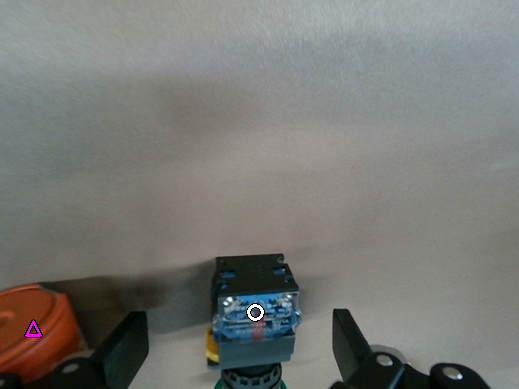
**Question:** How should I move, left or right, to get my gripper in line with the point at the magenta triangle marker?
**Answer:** left

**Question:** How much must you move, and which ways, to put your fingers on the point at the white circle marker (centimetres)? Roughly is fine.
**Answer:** right by 1 / up by 2 / back by 4

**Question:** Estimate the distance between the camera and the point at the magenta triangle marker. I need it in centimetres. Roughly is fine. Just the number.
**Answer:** 11

